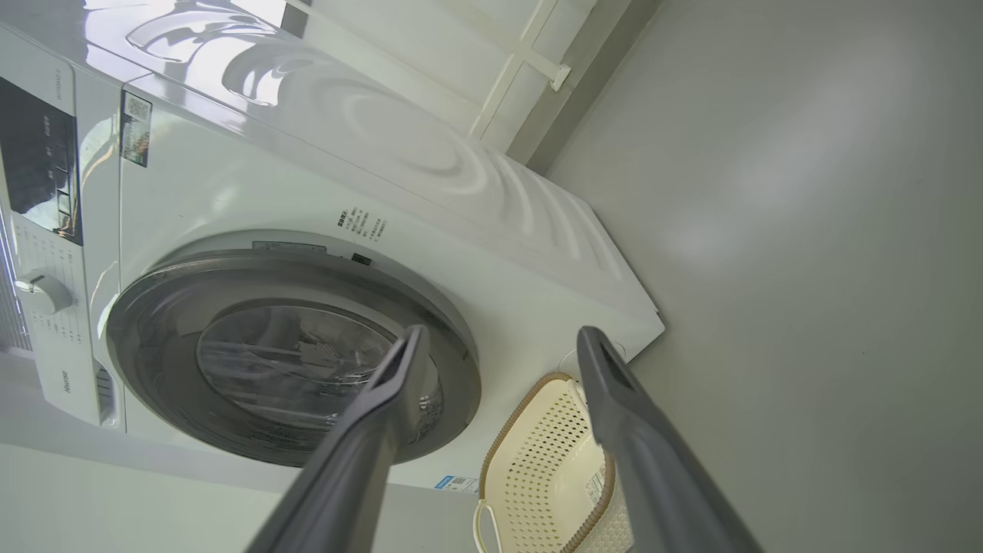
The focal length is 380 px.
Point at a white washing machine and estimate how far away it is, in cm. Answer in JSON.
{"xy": [257, 217], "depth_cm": 39.9}
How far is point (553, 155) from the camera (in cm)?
121.7
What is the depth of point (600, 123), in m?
1.04
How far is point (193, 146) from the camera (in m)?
0.35
